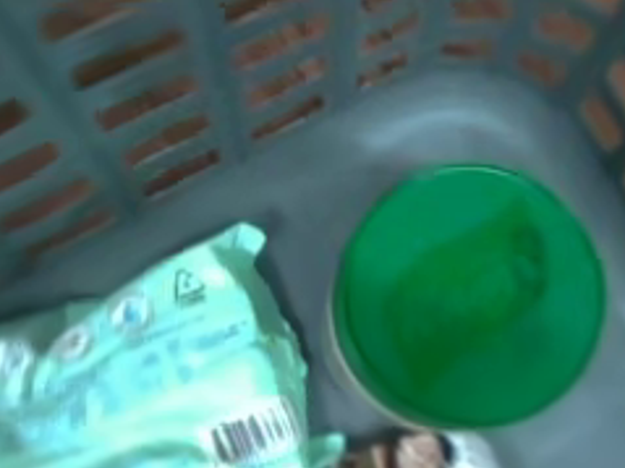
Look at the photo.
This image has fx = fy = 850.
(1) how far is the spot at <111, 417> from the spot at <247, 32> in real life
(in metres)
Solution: I get 0.116 metres.
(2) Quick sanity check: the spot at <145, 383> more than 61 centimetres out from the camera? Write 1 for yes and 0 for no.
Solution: 0
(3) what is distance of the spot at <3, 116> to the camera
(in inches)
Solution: I'd estimate 7.8 inches.
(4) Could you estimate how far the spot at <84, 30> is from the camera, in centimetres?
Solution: I'd estimate 18.6 centimetres.
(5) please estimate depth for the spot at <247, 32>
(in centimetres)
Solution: Somewhere near 21.5 centimetres.
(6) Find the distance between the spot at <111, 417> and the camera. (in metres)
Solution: I'd estimate 0.255 metres.
